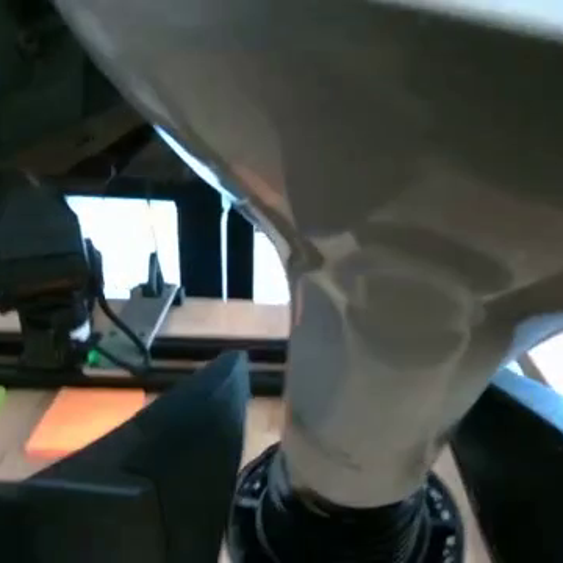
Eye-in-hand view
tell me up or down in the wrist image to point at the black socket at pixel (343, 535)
Down
